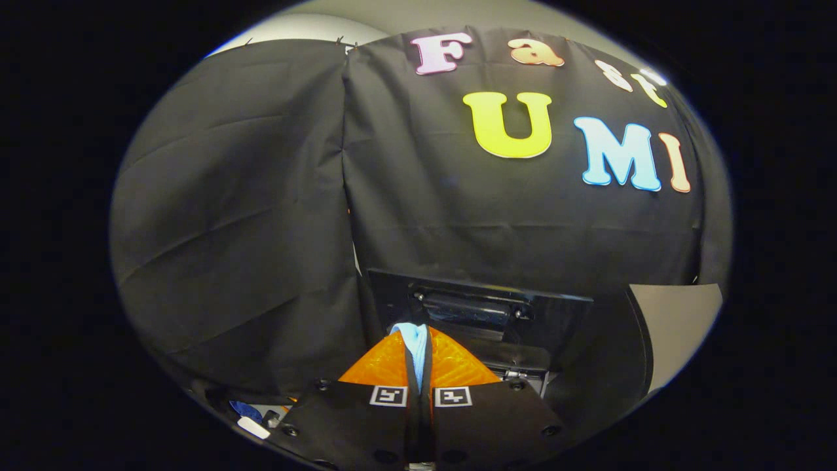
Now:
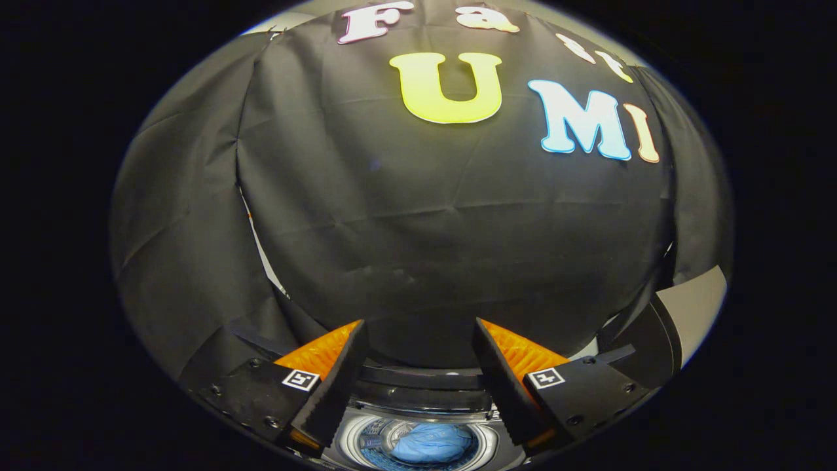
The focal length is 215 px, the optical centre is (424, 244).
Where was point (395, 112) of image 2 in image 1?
[469, 145]
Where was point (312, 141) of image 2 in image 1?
[405, 162]
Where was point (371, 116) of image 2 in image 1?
[452, 148]
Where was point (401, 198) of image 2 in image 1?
[470, 213]
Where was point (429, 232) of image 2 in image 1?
[488, 242]
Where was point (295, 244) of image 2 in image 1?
[383, 239]
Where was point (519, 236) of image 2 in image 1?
[558, 252]
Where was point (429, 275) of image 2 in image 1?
[483, 276]
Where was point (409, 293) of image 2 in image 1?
[465, 289]
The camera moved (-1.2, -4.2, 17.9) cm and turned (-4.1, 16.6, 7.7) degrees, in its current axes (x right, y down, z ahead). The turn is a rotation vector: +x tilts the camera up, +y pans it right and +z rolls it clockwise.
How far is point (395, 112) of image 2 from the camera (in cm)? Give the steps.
Match in image 1: (469, 145)
Lens distortion: too large to triangulate
Estimated depth ≈ 45.7 cm
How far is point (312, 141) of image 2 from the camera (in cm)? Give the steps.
Match in image 1: (405, 162)
Lens distortion: too large to triangulate
Estimated depth ≈ 43.9 cm
